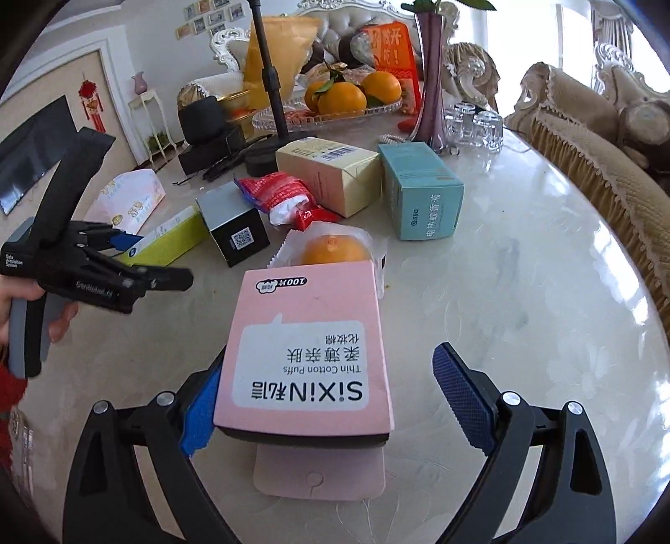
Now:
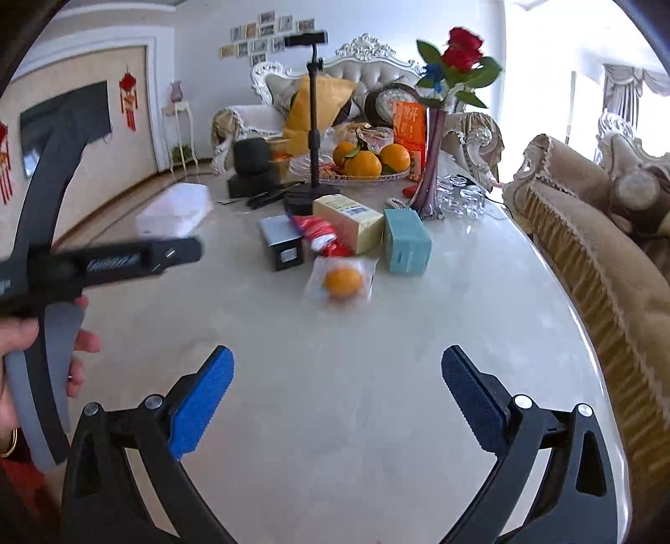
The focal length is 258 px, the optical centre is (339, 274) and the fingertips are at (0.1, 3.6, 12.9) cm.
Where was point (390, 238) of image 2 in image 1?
[396, 187]
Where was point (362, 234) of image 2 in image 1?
[350, 186]
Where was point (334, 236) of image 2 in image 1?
[305, 197]
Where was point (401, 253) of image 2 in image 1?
[417, 210]
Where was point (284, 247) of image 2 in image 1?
[234, 229]
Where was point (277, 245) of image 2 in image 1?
[219, 229]
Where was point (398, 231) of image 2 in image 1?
[407, 175]
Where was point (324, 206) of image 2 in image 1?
[290, 156]
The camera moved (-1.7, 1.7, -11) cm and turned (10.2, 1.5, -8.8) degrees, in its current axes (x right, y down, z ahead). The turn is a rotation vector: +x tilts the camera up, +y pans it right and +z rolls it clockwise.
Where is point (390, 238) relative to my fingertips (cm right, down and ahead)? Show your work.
In image 1: (396, 187)
Lens distortion: small
With the camera's turn undone = (396, 187) rotated by (-10.2, -1.5, 8.8) degrees = (396, 245)
Disparity in y = 245 − 238 = 7 px, too small to triangulate
Estimated depth ≈ 28.5 cm
Right of the camera ≈ 5.8 cm
Down from the camera ≈ -4.1 cm
From the fingertips = (right, down, depth) − fingertips = (5.8, -4.1, 28.5) − (0.1, 3.6, 12.9) = (5.7, -7.7, 15.6) cm
Would the fingertips close on that exact spot? no
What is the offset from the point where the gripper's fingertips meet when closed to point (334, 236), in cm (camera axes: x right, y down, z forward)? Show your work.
In image 1: (305, 197)
Lens distortion: small
With the camera's turn undone = (305, 197) rotated by (-10.2, -1.5, 8.8) degrees = (308, 240)
Disparity in x = 308 − 334 = -26 px
Pixels from centre = 308 − 339 = -31 px
Depth = (focal length × move right − pixels from centre × move ahead) / disparity = (258 × (-1.7) − (-31) × (-11)) / (-26) = (-438.6 − 341) / (-26) = -779.6 / (-26) = 30.0 cm
Right of the camera = (x − centre x) × depth / focal length = (334 − 339) × 30.0 / 258 = -0.6 cm
Down from the camera = (y − centre y) × depth / focal length = (236 − 274) × 30.0 / 258 = -4.4 cm
From the fingertips = (right, down, depth) − fingertips = (-0.6, -4.4, 30.0) − (0.1, 3.6, 12.9) = (-0.7, -8.0, 17.1) cm
Would the fingertips close on that exact spot? no
